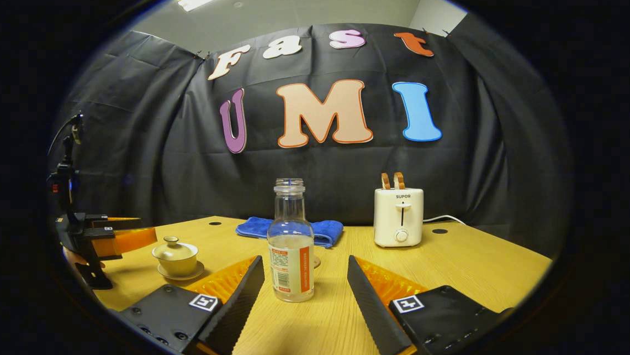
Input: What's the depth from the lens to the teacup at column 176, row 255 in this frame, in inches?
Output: 7.6 in, roughly.
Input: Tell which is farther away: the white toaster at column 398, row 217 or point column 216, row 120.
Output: Point column 216, row 120 is deeper.
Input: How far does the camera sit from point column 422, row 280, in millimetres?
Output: Point column 422, row 280 sits about 208 mm away.
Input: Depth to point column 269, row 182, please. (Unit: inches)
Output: Its depth is about 28.3 in.
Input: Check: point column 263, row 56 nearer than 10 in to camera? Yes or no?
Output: No.
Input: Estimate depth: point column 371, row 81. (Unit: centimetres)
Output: It's 59.7 cm away.
